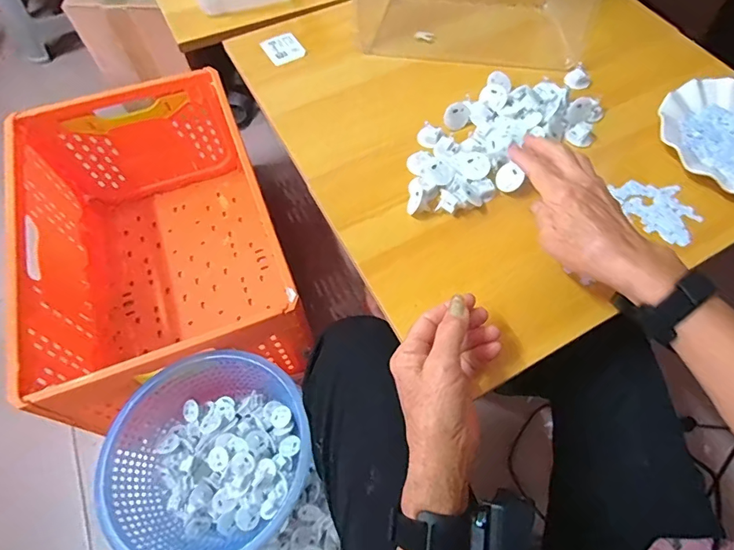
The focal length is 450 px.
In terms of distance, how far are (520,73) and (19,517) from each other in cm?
141.2

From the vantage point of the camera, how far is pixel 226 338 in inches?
27.43

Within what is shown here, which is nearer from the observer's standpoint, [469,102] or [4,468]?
[469,102]

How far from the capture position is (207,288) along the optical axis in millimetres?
1029

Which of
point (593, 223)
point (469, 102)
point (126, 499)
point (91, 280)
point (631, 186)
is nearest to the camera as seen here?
point (593, 223)

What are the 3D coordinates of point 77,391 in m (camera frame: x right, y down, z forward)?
(-0.392, 0.158, 0.632)

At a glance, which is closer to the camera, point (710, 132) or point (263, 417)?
point (710, 132)

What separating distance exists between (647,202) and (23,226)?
949 millimetres

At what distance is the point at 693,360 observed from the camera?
1.070 ft

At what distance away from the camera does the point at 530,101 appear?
52.9 centimetres

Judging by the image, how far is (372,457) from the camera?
420 millimetres

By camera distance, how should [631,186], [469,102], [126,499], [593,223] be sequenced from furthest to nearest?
[126,499] > [469,102] > [631,186] > [593,223]

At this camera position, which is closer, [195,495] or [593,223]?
[593,223]

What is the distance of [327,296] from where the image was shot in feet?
3.33

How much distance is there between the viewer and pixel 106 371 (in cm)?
64.1

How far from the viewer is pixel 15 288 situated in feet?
2.37

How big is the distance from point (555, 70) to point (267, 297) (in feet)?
2.30

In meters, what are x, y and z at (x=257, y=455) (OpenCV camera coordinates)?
(-0.160, 0.266, 0.669)

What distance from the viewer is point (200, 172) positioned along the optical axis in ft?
3.82

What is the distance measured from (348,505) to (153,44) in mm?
1136

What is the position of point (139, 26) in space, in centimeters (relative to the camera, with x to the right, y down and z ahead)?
(-52.1, -57.2, 106.0)

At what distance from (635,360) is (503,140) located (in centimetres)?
36.2

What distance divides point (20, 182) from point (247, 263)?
0.43m
